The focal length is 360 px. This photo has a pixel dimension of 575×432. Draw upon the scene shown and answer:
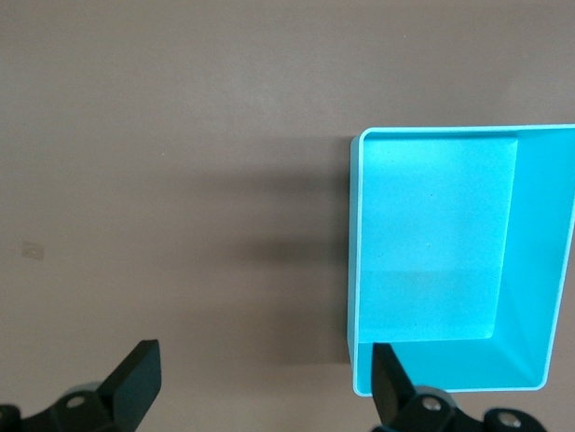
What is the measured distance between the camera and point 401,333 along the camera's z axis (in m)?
0.527

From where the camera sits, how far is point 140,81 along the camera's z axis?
0.451m

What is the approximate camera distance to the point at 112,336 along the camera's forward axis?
525mm

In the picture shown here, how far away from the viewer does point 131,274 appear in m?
0.505

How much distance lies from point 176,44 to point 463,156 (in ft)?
1.285

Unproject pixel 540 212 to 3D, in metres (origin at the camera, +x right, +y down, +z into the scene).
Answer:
(0.309, -0.005, 0.431)

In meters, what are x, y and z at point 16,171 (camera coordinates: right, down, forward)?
(-0.354, -0.058, 0.473)

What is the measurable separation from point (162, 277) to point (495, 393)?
540 mm

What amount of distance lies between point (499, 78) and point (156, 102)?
0.436m

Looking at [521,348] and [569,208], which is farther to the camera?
[521,348]

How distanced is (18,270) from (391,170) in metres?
0.531

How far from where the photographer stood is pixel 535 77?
453 mm

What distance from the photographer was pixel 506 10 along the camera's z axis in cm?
43.7

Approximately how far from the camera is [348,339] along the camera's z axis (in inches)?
20.36

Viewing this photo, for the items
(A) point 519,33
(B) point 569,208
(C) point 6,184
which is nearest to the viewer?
(B) point 569,208

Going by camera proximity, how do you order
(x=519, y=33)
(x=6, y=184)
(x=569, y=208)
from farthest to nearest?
(x=6, y=184) → (x=519, y=33) → (x=569, y=208)

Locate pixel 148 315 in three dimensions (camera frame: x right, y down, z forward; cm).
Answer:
(-20.0, 14.4, 51.9)

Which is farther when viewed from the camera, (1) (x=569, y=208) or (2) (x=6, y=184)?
(2) (x=6, y=184)

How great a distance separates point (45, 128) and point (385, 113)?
0.435 metres

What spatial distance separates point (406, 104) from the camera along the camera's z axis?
45.9 cm

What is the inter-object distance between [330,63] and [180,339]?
1.418ft

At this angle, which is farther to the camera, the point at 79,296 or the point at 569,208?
the point at 79,296

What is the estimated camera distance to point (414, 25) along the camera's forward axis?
439 millimetres
